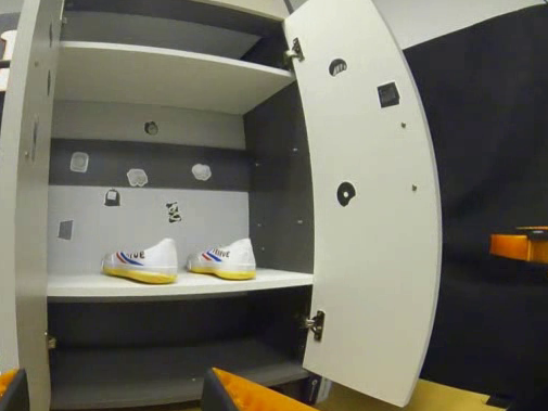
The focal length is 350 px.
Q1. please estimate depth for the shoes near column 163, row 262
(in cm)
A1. About 48.0 centimeters.

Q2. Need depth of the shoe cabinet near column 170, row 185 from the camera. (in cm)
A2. About 75.3 centimeters.

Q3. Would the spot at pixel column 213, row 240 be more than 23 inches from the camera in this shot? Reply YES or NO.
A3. YES.

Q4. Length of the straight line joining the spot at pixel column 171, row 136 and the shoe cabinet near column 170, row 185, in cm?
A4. About 13.5 centimeters.

